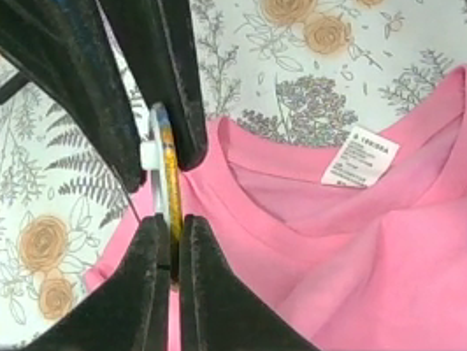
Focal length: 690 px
[INFO] the white label at (366, 157) width: 2.9cm
[INFO] sensor-to-white label at (366, 157) distance: 40.6cm
